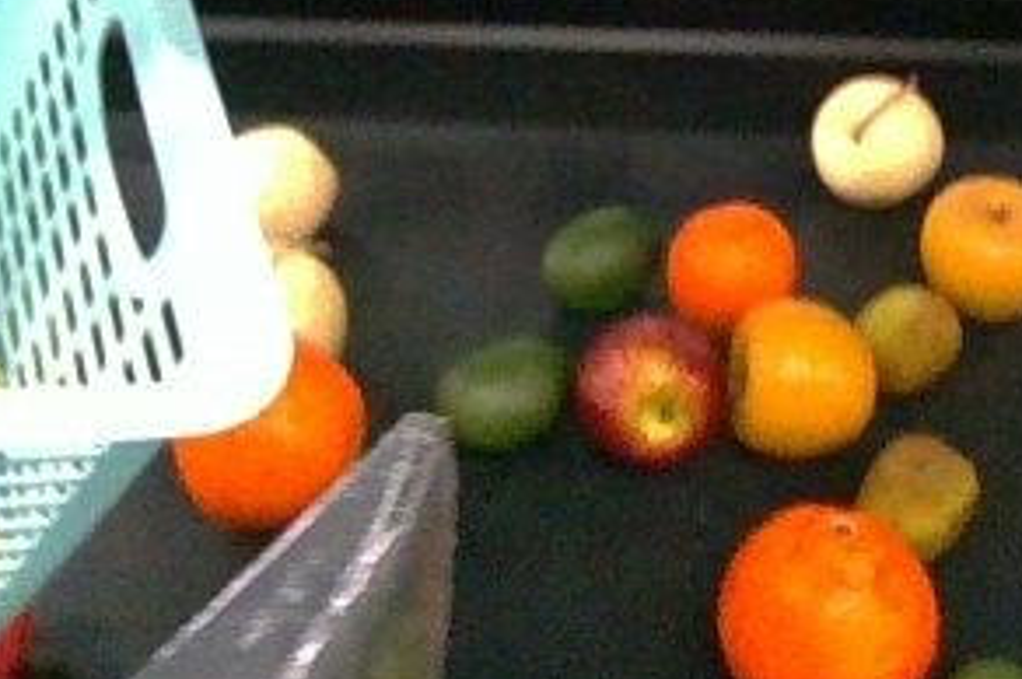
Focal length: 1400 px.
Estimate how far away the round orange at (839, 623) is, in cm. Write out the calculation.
True span ≈ 9.8 cm
Opposite edges: (728, 568), (928, 668)
Span in pixels = √((928 − 728)² + (668 − 568)²) = 224 px
Distance = focal length × true span ÷ span in pixels = 1400 × 9.8 ÷ 224 = 61.3 cm
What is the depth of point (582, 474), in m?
0.75
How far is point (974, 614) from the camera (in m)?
0.68
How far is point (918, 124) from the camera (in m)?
0.94
